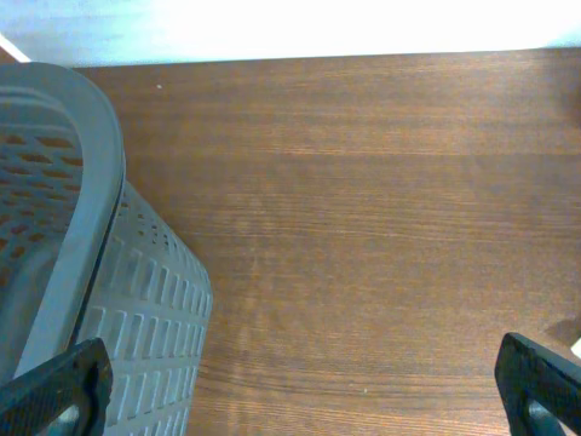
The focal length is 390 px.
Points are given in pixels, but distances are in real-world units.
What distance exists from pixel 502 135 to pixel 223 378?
41.9 centimetres

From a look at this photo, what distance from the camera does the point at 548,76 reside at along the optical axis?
0.465 meters

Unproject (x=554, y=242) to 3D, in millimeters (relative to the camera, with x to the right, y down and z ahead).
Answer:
(279, 26, 399)

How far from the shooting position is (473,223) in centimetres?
42.2

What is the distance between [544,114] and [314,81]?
285mm

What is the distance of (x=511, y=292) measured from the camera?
391 mm

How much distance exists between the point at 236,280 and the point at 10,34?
493 mm

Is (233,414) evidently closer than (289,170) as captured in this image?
Yes

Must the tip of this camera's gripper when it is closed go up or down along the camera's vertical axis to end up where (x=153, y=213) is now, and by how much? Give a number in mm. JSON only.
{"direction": "up", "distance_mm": 37}

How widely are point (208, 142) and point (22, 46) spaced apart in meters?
0.339

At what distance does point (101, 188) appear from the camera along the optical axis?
0.182m

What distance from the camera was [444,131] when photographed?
46.6 centimetres

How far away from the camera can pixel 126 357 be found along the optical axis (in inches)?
9.75

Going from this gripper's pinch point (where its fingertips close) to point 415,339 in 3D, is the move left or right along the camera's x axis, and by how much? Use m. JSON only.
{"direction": "right", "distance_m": 0.124}

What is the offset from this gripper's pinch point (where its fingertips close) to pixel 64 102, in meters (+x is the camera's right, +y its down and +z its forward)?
(-0.118, -0.093, 0.109)

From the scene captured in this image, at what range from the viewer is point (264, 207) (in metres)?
0.477

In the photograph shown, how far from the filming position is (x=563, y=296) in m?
0.380

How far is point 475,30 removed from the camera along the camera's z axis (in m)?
0.472

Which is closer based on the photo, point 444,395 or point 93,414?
point 93,414

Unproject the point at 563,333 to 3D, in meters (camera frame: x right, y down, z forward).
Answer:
(0.267, 0.113, 0.369)

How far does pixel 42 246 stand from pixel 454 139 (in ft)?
1.648

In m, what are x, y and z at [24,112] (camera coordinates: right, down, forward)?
(-0.153, -0.061, 0.232)

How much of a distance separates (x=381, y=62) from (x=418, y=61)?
0.047 meters

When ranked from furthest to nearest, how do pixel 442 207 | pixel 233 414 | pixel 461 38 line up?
1. pixel 461 38
2. pixel 442 207
3. pixel 233 414

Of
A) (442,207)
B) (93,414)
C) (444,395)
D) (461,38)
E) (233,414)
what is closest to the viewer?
(93,414)

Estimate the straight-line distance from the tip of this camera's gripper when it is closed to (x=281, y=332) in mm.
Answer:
338

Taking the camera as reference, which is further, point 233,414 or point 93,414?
point 233,414
